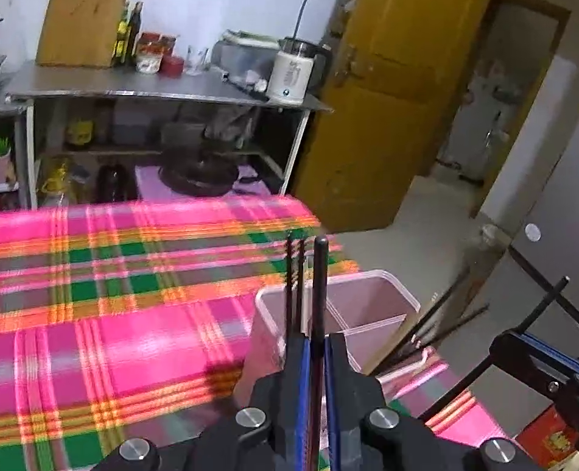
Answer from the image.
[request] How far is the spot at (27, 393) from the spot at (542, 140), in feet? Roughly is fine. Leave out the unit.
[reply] 10
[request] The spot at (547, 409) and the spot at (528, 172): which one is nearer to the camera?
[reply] spot at (547, 409)
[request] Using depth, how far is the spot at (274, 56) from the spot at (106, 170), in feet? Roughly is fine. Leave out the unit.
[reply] 3
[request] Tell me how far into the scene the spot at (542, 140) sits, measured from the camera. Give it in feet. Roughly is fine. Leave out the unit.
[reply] 8
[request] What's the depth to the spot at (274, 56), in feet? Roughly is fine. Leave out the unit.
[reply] 5
